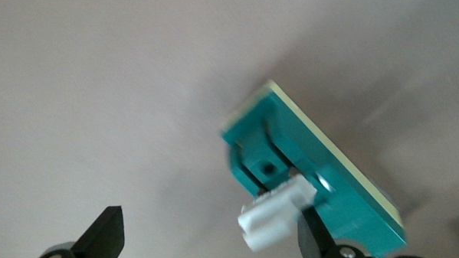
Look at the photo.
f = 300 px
(1) Find: distance between gripper tips and the lever. Give it in mm. Return JSON.
Solution: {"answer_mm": 36}
